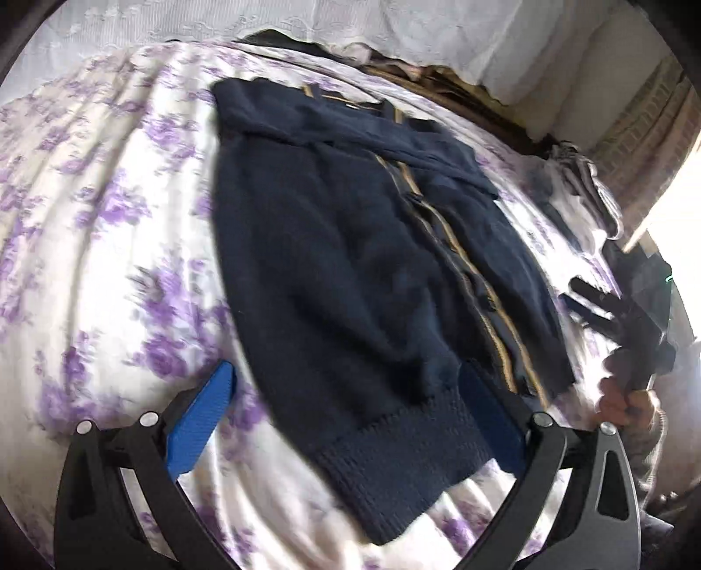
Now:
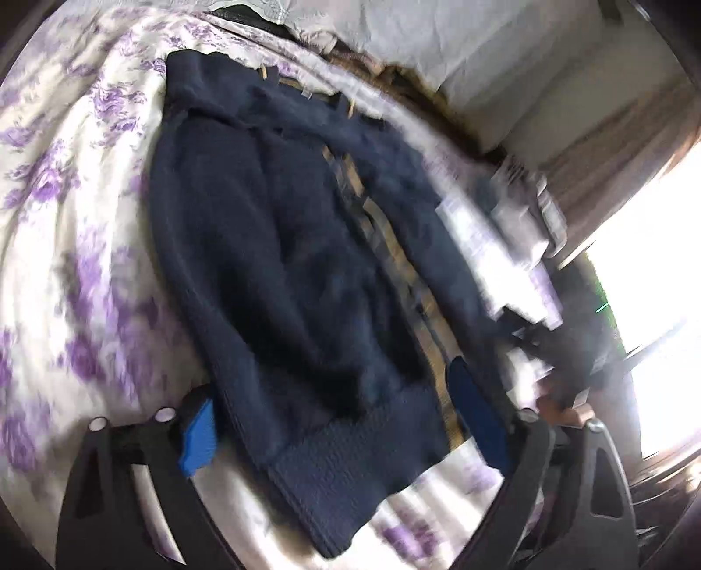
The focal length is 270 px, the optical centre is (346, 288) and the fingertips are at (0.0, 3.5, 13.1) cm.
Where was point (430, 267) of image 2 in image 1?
[492, 259]
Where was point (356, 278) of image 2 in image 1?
[420, 274]
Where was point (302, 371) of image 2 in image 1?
[369, 363]
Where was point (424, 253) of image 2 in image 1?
[485, 246]
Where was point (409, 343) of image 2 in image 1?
[475, 333]
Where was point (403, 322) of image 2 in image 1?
[469, 312]
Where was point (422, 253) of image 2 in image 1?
[483, 246]
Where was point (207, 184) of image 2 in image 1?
[271, 199]
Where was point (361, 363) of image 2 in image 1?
[427, 353]
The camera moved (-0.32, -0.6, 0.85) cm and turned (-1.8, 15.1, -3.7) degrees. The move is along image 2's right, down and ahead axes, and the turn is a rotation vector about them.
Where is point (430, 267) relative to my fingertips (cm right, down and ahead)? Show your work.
Match in image 1: (492, 259)
Lens distortion: too large to triangulate
Depth by eye ≈ 22.3 cm
Right of the camera ≈ 7.2 cm
Down from the camera ≈ -1.8 cm
From the fingertips = (right, down, depth) − fingertips = (7.2, -1.8, 22.3) − (0.0, 3.5, 13.1) = (7.2, -5.3, 9.2) cm
Is that point where the fingertips would close? no
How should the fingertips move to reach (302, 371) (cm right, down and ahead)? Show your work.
Match in image 1: (369, 363)
Lens distortion: small
Without the rotation = (369, 363) rotated by (1.8, -15.1, 3.7) degrees = (293, 354)
Disparity in y = 354 − 371 = -17 px
Pixels from centre = 354 − 288 = 66 px
Depth = (focal length × move down − pixels from centre × move ahead) ÷ disparity = (270 × (-0.6) − 66 × 0.85) ÷ (-17) = (-162 − 56.1) ÷ (-17) = -218.1 ÷ (-17) = 12.8 cm
Right of the camera ≈ -2.2 cm
Down from the camera ≈ 4.1 cm
From the fingertips = (right, down, depth) − fingertips = (-2.2, 4.1, 12.8) − (0.0, 3.5, 13.1) = (-2.2, 0.6, -0.3) cm
Is that point where the fingertips would close? maybe
